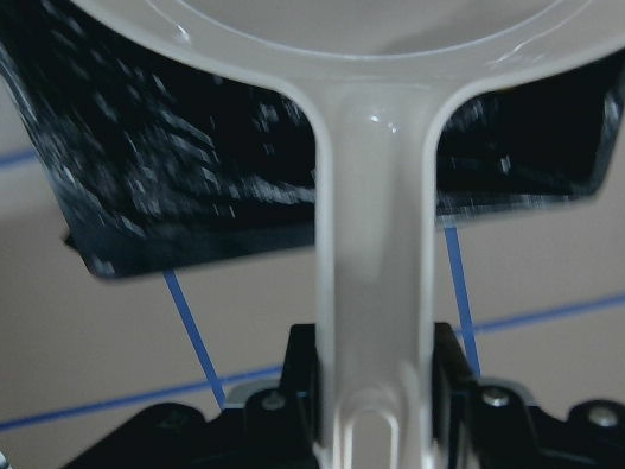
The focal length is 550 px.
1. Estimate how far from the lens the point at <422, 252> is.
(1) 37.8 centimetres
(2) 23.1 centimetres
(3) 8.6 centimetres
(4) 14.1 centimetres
4
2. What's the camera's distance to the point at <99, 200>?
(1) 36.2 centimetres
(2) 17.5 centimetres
1
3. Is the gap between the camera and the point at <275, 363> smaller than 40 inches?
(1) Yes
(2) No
1
